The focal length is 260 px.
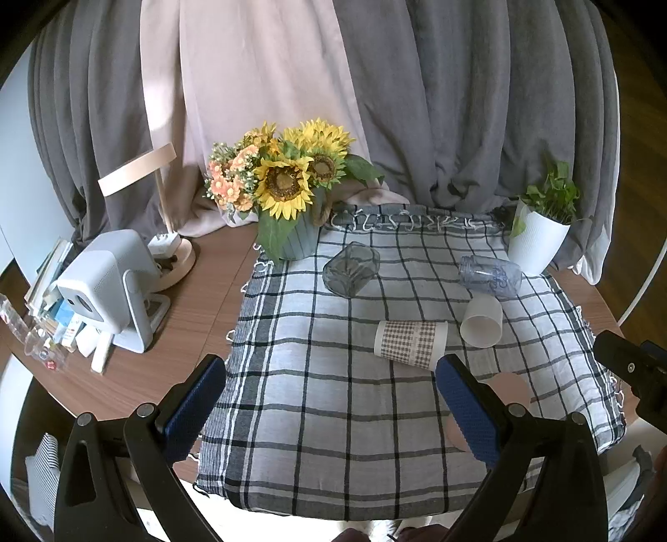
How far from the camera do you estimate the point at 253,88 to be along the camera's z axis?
1.307ft

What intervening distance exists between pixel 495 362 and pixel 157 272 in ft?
1.97

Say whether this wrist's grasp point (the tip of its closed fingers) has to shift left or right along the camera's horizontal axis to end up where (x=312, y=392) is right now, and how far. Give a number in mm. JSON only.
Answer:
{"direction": "left", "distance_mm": 23}

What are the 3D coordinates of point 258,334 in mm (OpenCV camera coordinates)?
(-114, 82, 392)

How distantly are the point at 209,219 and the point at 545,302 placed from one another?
86.8cm

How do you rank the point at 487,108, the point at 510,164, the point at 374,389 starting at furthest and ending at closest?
1. the point at 510,164
2. the point at 487,108
3. the point at 374,389

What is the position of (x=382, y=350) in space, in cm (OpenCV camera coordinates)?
(7.0, 8.9, 32.9)

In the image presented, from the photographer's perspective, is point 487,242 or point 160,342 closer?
point 160,342

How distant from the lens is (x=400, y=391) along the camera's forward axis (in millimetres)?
314

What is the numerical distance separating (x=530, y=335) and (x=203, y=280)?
0.66m

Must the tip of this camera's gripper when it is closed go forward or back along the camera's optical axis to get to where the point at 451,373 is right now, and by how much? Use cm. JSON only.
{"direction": "back", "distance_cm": 4.2}

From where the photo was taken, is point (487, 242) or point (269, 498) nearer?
point (269, 498)

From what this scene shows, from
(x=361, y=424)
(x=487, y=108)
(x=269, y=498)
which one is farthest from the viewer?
(x=487, y=108)

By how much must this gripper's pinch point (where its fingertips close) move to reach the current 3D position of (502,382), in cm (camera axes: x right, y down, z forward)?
(17.8, 6.6, 7.5)

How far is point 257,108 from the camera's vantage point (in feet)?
1.42

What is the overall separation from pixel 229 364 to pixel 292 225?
0.23 metres

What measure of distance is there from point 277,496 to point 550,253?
665mm

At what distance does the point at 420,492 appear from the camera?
21.0 centimetres

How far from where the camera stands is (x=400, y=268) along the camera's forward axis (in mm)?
500

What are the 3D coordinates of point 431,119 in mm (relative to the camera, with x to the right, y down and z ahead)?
(216, -350, 434)

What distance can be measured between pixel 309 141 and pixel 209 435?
1.490 feet

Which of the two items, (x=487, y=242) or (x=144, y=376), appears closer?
(x=144, y=376)

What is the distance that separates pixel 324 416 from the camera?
11.62 inches

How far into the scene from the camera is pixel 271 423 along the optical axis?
288 millimetres

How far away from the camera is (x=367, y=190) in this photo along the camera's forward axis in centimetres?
62.7

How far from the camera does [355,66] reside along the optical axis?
1.342 feet

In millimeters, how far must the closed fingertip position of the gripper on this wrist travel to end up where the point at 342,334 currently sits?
263
